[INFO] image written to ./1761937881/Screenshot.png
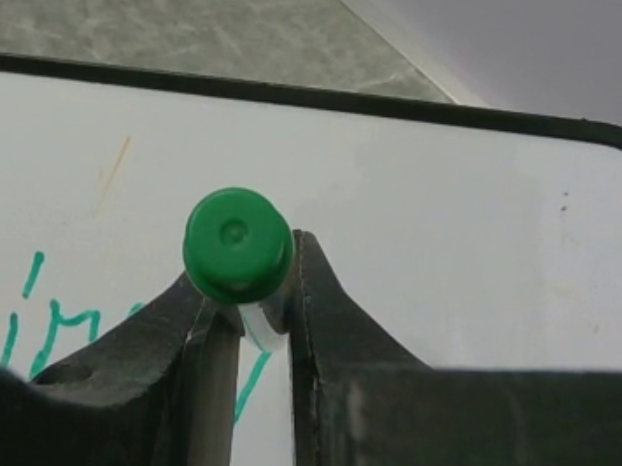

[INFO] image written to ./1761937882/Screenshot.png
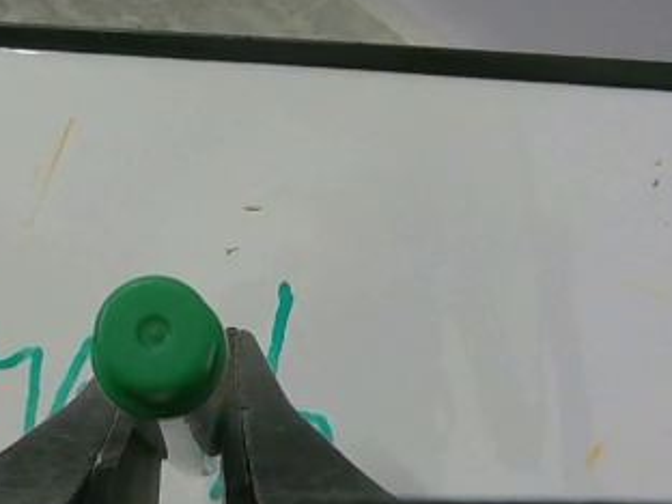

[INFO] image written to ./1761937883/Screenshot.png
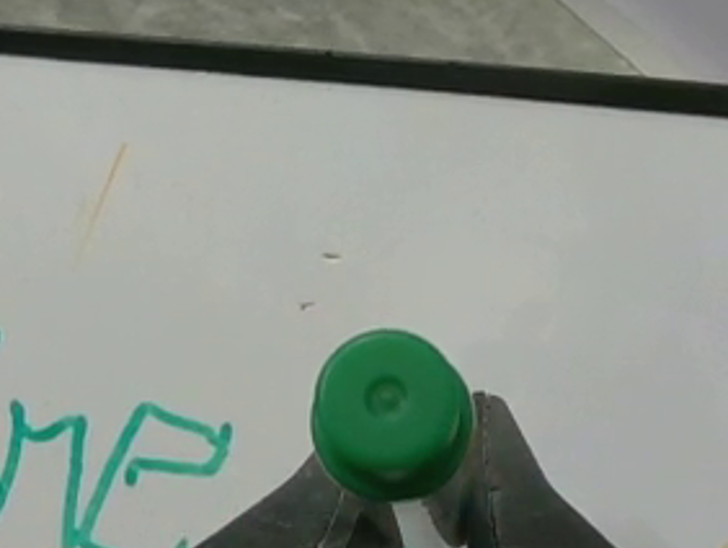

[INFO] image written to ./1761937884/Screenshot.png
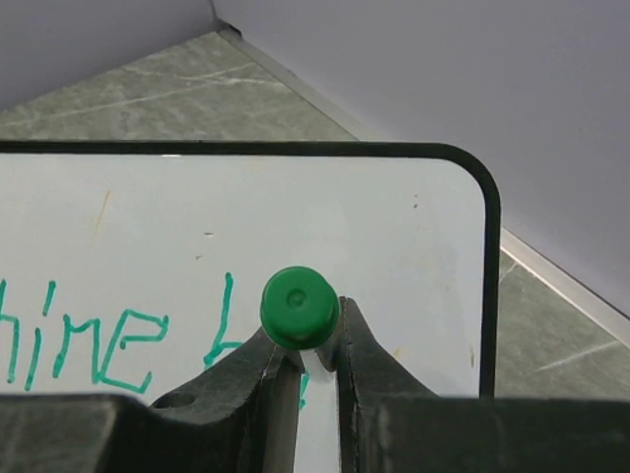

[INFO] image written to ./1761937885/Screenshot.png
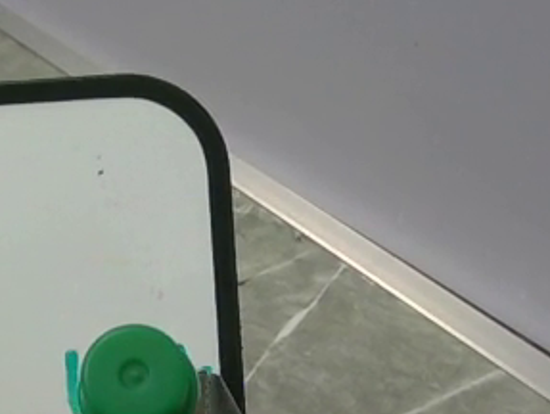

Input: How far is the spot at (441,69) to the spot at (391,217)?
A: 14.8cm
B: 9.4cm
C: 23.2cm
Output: B: 9.4cm
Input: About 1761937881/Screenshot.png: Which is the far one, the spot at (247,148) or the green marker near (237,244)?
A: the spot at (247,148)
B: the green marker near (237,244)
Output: A: the spot at (247,148)
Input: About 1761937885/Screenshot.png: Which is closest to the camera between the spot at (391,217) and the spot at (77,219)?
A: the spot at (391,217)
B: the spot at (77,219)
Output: B: the spot at (77,219)
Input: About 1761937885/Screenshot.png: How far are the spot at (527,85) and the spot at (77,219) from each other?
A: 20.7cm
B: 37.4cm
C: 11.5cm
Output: A: 20.7cm
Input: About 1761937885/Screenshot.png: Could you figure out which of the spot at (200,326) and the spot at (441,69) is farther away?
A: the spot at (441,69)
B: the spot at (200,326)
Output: A: the spot at (441,69)
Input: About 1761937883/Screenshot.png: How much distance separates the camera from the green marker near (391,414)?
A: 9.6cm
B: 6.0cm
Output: A: 9.6cm
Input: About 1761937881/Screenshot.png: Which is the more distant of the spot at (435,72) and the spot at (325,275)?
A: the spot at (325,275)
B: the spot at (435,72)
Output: B: the spot at (435,72)
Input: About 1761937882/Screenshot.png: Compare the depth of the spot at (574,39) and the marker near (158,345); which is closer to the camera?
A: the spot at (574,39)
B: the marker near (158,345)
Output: B: the marker near (158,345)
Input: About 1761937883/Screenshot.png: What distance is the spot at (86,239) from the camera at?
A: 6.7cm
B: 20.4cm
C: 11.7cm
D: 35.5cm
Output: B: 20.4cm
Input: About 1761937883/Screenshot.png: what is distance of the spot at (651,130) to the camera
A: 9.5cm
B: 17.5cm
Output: B: 17.5cm
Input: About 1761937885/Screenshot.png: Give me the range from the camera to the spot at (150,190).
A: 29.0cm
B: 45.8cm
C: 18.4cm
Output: C: 18.4cm
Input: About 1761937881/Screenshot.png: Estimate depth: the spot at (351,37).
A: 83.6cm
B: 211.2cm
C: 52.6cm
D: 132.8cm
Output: C: 52.6cm
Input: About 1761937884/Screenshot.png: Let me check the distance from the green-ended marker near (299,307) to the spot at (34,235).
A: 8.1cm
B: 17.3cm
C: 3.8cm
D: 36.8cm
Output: B: 17.3cm
